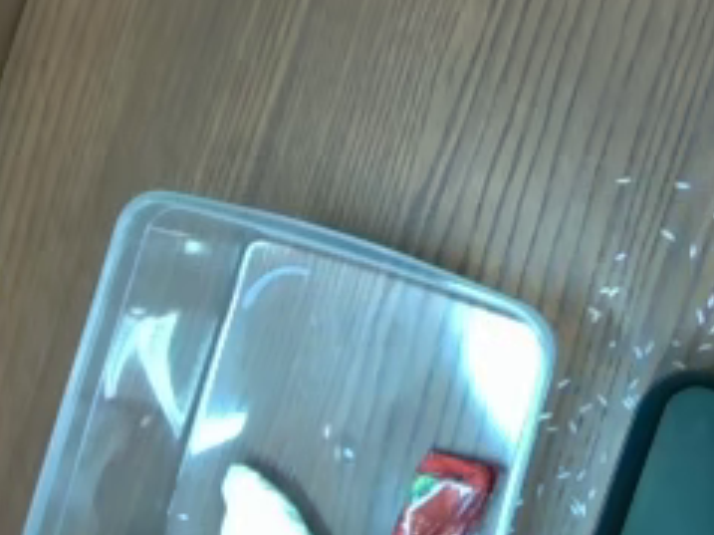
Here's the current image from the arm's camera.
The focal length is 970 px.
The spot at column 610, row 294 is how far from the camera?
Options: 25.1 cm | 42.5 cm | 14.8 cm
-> 42.5 cm
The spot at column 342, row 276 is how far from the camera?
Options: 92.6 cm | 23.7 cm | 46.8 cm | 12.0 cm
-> 46.8 cm
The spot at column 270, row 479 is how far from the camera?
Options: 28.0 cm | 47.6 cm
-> 47.6 cm
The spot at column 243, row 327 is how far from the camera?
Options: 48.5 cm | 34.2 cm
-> 48.5 cm
